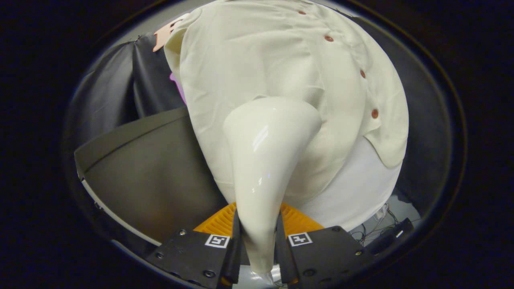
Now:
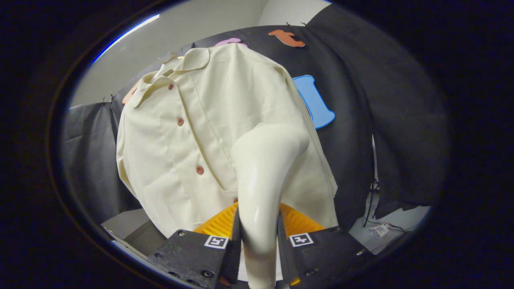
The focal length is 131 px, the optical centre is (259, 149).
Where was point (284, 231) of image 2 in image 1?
on the gripper
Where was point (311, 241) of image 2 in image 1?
on the gripper
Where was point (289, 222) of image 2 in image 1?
on the gripper
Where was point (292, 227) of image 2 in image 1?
on the gripper
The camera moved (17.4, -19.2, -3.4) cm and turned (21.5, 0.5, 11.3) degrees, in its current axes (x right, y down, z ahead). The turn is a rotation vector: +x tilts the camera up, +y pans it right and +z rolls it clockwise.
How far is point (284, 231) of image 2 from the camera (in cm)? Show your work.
Same point in image 1: it moves with the camera, so can't triangulate
Estimated depth ≈ 7.8 cm
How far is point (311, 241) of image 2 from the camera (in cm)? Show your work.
Same point in image 1: it moves with the camera, so can't triangulate
Estimated depth ≈ 5.5 cm
